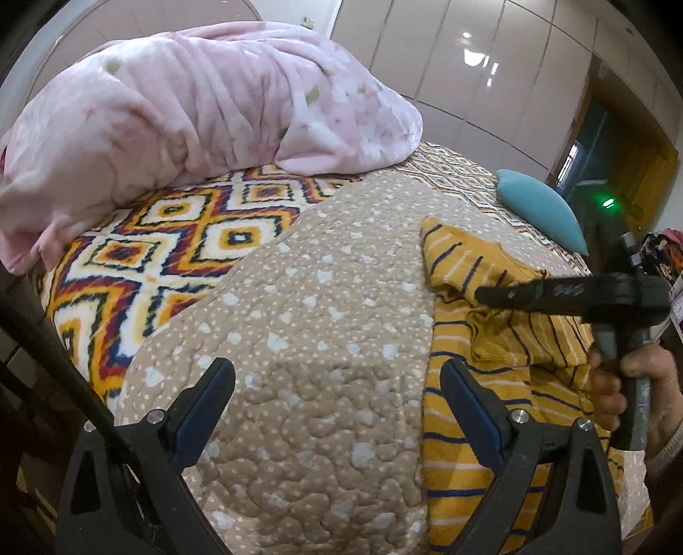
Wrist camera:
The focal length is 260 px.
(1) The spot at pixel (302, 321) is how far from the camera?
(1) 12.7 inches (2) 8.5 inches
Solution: 2
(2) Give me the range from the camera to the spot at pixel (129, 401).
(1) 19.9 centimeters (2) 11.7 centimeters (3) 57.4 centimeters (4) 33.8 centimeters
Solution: 2
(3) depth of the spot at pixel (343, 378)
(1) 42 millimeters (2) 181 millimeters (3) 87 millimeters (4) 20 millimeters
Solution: 2
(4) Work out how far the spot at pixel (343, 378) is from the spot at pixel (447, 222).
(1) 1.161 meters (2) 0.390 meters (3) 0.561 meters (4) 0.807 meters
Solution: 2
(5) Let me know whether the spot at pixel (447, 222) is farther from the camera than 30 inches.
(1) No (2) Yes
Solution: 1
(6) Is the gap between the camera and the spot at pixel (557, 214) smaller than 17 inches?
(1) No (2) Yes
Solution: 1
